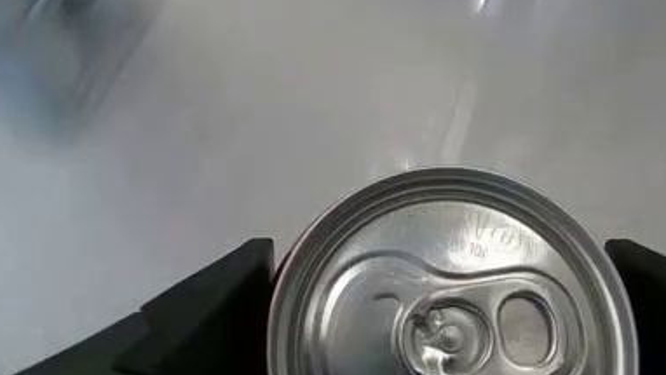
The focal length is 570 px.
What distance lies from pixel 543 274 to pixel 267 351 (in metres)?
0.045

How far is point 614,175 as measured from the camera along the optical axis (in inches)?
15.14

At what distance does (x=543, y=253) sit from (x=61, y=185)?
0.355 meters

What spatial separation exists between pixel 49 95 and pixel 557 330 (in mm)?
339

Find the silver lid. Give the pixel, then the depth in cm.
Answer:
(450, 327), 8.8 cm

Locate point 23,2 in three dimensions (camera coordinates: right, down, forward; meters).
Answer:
(-0.156, -0.094, 0.301)

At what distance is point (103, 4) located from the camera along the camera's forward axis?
366 millimetres

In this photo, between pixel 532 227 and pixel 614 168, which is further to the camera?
pixel 614 168

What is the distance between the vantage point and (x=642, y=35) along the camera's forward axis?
0.431 meters

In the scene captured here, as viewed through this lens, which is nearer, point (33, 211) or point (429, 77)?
point (33, 211)

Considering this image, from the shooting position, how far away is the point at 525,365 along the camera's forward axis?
0.280 ft

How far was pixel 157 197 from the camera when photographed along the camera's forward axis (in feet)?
1.239

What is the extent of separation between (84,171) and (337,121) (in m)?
0.167

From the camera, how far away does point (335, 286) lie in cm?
9.0

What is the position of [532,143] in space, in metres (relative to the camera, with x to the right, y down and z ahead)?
(0.145, -0.031, 0.394)

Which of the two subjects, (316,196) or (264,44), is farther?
(264,44)

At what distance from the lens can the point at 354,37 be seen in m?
0.426

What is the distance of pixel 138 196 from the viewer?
378 millimetres
